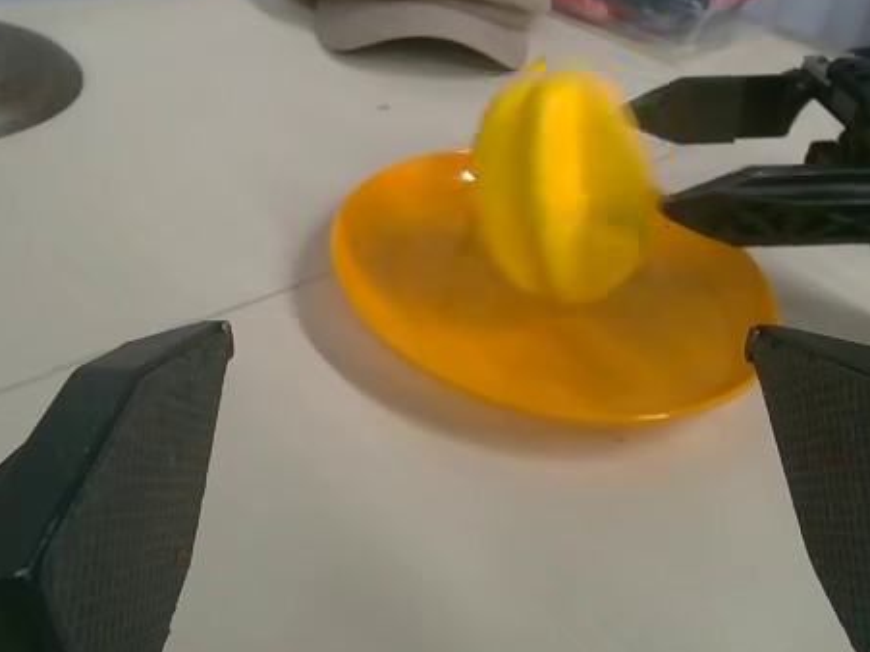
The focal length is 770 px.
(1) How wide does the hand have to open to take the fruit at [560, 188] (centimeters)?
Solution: It's about 6.1 cm across.
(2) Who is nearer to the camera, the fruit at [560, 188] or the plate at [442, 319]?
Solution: The fruit is the nearer one.
